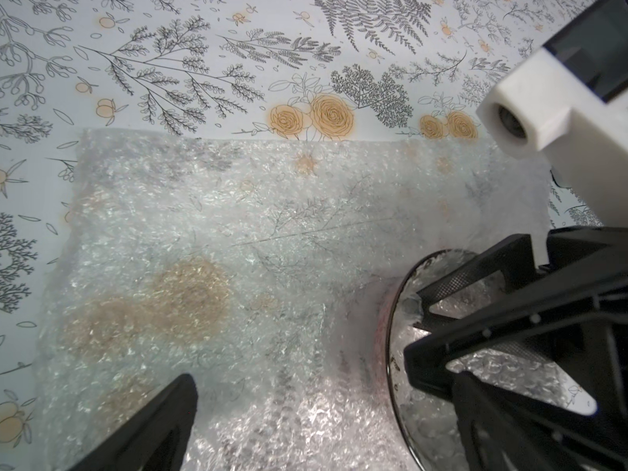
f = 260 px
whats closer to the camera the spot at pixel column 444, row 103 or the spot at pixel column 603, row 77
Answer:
The spot at pixel column 603, row 77.
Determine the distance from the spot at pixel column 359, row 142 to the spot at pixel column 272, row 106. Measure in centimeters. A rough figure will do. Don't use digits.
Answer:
Eight centimetres.
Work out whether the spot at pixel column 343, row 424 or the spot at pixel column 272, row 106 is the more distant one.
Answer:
The spot at pixel column 272, row 106.
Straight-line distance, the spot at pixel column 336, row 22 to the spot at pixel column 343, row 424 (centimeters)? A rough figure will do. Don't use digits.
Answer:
Thirty-two centimetres.
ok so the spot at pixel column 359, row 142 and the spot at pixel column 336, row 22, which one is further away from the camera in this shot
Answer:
The spot at pixel column 336, row 22.
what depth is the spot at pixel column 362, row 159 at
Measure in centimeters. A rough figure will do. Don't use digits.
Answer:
Twenty-two centimetres.
